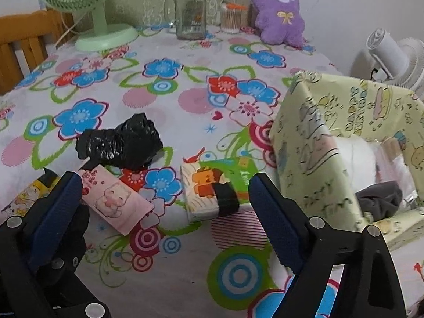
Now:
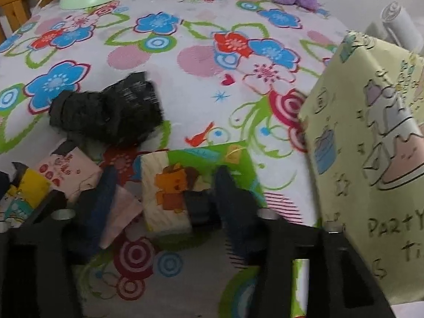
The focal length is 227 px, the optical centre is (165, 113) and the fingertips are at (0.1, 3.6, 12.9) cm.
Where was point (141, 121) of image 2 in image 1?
[145, 150]
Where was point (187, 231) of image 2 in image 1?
[185, 222]
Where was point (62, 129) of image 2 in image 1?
[89, 152]
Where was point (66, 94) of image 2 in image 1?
[90, 130]
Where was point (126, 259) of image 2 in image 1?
[140, 242]
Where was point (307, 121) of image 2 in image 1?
[273, 139]
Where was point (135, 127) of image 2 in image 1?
[142, 154]
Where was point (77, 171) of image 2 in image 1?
[102, 182]
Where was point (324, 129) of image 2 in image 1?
[282, 143]
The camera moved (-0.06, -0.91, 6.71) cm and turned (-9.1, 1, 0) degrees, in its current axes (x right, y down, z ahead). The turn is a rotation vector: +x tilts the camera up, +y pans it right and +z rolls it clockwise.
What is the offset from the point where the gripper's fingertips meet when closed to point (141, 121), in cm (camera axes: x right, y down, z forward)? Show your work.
In image 1: (145, 150)
Lens distortion: small
Without the rotation = (145, 150) rotated by (9.1, -1, 0) degrees = (141, 114)
Shift in y = 114 − 121 = -7 px, too small to triangulate
Depth ≈ 15.5 cm
Right of the camera = (x − centre x) × depth ÷ focal length = (141 − 165) × 15.5 ÷ 227 = -1.6 cm
Down from the camera = (y − centre y) × depth ÷ focal length = (121 − 113) × 15.5 ÷ 227 = 0.5 cm
From the fingertips = (right, down, depth) − fingertips = (-1.6, 0.5, 15.5) − (0.1, 3.6, 12.9) = (-1.7, -3.1, 2.6) cm
Between the fingers? no
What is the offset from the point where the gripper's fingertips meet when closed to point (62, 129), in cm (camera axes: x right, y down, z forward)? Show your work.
In image 1: (89, 152)
Lens distortion: too large to triangulate
Depth ≈ 17.8 cm
Right of the camera ≈ -8.7 cm
Down from the camera ≈ 1.4 cm
From the fingertips = (right, down, depth) − fingertips = (-8.7, 1.4, 17.8) − (0.1, 3.6, 12.9) = (-8.8, -2.2, 4.9) cm
Between the fingers? no
